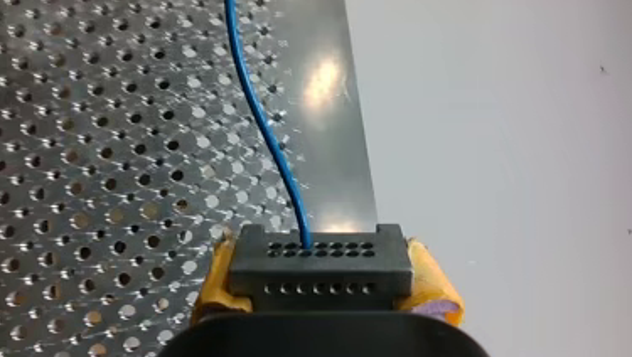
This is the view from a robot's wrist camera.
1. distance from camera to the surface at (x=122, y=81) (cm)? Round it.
around 32 centimetres
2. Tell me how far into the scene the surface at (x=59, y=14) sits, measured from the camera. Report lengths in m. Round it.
around 0.32 metres
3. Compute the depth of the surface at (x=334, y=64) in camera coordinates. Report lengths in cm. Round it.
around 36 centimetres
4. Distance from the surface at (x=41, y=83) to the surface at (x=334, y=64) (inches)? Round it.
around 7 inches
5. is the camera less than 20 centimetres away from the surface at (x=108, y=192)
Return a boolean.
false
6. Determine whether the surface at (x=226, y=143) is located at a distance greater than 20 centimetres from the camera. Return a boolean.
true
